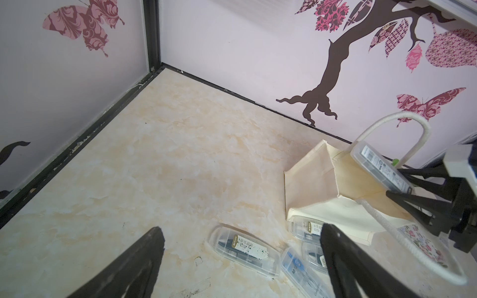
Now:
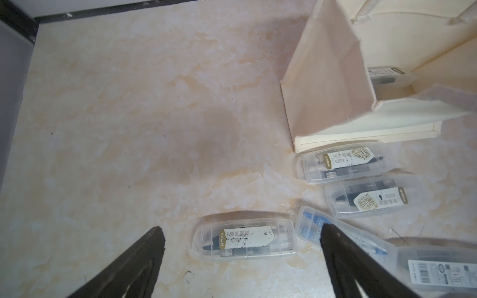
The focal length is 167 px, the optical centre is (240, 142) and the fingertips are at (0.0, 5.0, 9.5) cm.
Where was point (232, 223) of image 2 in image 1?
[243, 234]
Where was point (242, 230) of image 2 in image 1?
[249, 241]
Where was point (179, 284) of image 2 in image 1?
[189, 263]
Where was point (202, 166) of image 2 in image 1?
[231, 191]
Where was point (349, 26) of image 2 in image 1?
[330, 160]
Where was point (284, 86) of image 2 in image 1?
[287, 175]
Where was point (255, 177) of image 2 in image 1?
[261, 215]
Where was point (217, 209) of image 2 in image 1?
[232, 223]
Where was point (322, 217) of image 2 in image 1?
[299, 260]
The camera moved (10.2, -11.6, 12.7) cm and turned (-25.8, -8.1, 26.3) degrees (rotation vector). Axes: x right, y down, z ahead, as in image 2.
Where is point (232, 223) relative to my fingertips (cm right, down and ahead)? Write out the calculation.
In image 1: (243, 234)
Lens distortion: small
With the camera's turn undone = (243, 234) rotated by (25.8, 8.1, -26.3) degrees = (285, 140)
Shift in y = 140 - 223 = -83 px
Pixels from centre = 140 - 142 = -2 px
Depth = (focal length * move down - pixels from centre * move ahead) / shift = (167 * (-11.6) - (-2) * 12.7) / (-83) = (-1937.2 - (-25.4)) / (-83) = -1911.8 / (-83) = 23.0 cm
Right of the camera ~ -1.1 cm
Down from the camera ~ 10.4 cm
From the fingertips = (right, down, depth) - fingertips = (-1.1, 10.4, 23.0) - (0.0, 5.0, 9.5) = (-1.1, 5.4, 13.5) cm
Between the fingers? no
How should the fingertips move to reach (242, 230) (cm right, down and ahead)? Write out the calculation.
In image 1: (249, 241)
Lens distortion: small
With the camera's turn undone = (249, 241) rotated by (25.8, 8.1, -26.3) degrees = (293, 143)
Shift in y = 143 - 230 = -87 px
Pixels from centre = 143 - 142 = 1 px
Depth = (focal length * move down - pixels from centre * move ahead) / shift = (167 * (-11.6) - 1 * 12.7) / (-87) = (-1937.2 - 12.7) / (-87) = -1949.9 / (-87) = 22.4 cm
Right of the camera ~ 0.3 cm
Down from the camera ~ 11.0 cm
From the fingertips = (right, down, depth) - fingertips = (0.3, 11.0, 22.4) - (0.0, 5.0, 9.5) = (0.3, 6.0, 12.9) cm
Between the fingers? no
